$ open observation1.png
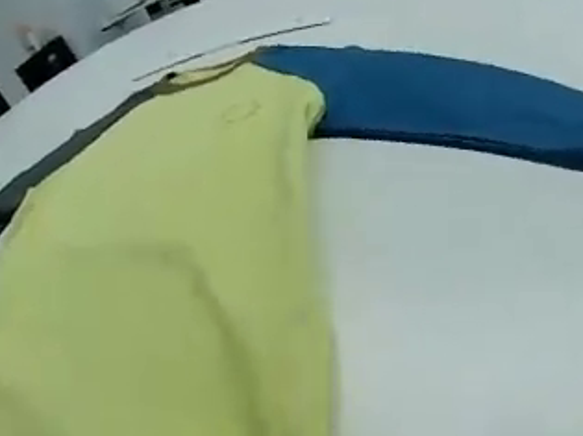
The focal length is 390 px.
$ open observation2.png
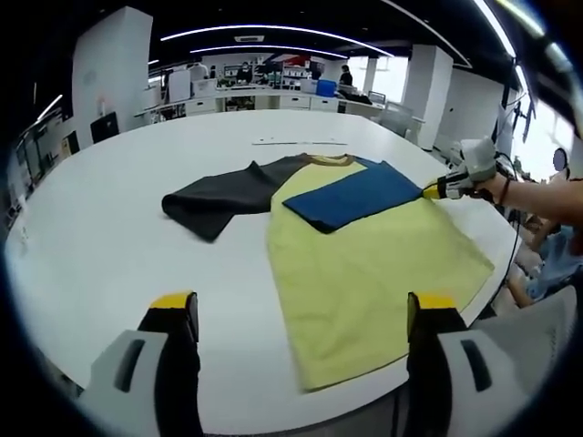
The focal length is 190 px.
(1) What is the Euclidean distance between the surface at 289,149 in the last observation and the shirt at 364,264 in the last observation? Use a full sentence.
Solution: From the surface at 289,149 in the last observation to the shirt at 364,264 in the last observation it is 0.373m.
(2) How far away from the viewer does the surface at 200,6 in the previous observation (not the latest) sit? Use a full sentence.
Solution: The camera is separated from the surface at 200,6 in the previous observation (not the latest) by 0.911m.
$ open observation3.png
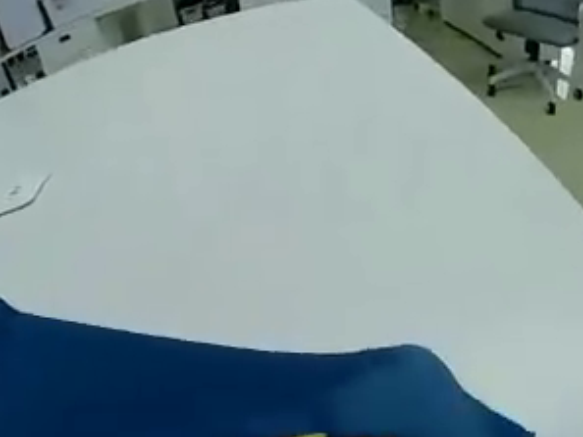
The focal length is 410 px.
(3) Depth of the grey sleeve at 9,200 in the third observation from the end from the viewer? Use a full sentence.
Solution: The grey sleeve at 9,200 in the third observation from the end sits 0.389m from the camera.
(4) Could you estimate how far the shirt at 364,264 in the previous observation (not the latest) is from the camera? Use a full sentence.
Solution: Seen from the camera, the shirt at 364,264 in the previous observation (not the latest) lies at a depth of 0.222m.
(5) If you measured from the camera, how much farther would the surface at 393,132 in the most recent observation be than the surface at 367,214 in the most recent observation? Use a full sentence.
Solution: Relative to the camera, the surface at 393,132 in the most recent observation is deeper than the surface at 367,214 in the most recent observation by 0.077m.
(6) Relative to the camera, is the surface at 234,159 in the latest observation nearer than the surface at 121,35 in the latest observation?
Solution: yep
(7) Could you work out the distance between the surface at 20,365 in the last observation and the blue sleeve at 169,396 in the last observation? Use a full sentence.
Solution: The segment joining the surface at 20,365 in the last observation and the blue sleeve at 169,396 in the last observation has a length of 0.122m.
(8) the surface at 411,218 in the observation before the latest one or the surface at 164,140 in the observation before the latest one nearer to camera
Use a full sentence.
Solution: Of the two, the surface at 411,218 in the observation before the latest one and the surface at 164,140 in the observation before the latest one, the one nearest the camera is the surface at 411,218 in the observation before the latest one.
